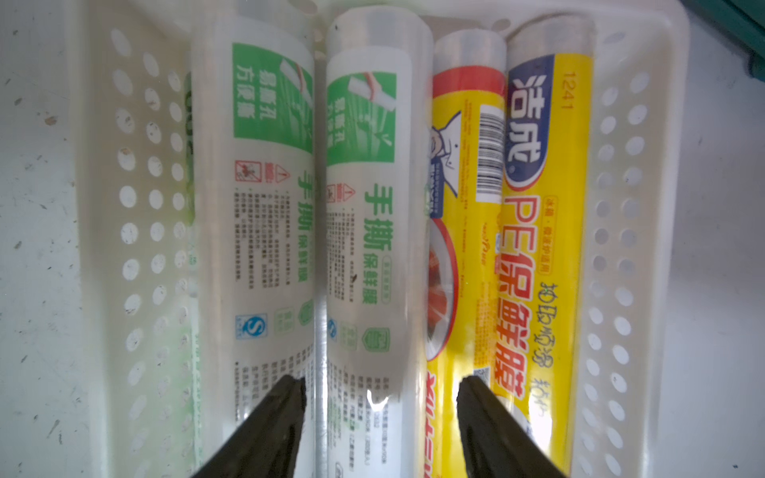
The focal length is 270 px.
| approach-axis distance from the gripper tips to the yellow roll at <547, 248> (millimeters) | 51 |
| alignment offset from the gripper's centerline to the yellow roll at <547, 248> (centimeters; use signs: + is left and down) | [-8.1, -2.5] |
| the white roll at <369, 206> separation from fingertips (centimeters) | 6.3 |
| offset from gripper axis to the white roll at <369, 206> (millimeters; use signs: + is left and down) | [5, -50] |
